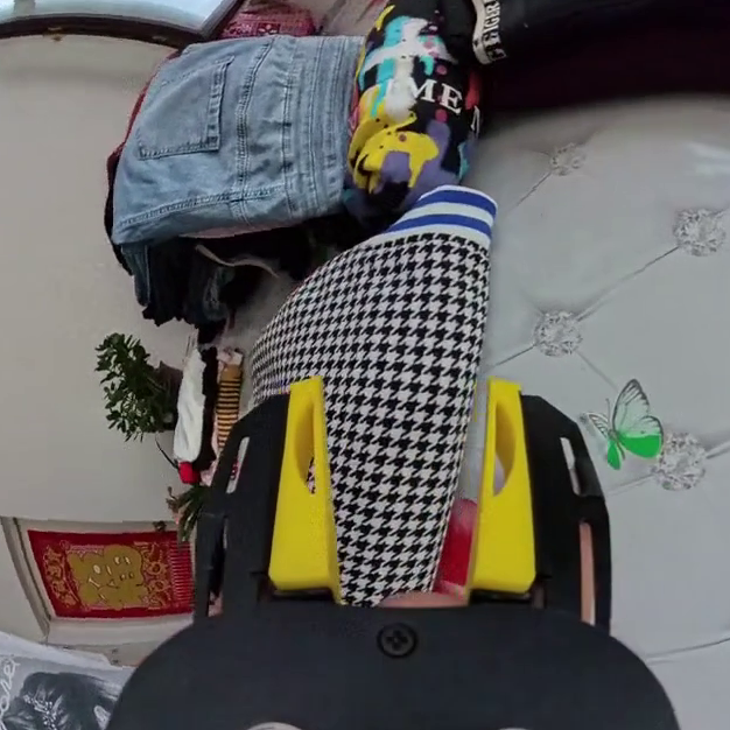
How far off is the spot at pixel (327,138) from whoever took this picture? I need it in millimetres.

Approx. 377mm.

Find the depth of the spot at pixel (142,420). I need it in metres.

Approx. 1.182m.

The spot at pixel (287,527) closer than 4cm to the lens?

Nope.

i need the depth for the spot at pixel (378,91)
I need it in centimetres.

Approx. 26.2cm.

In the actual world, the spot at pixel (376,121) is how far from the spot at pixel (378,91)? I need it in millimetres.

Approx. 39mm.

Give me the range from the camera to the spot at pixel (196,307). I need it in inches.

Approx. 37.9in.

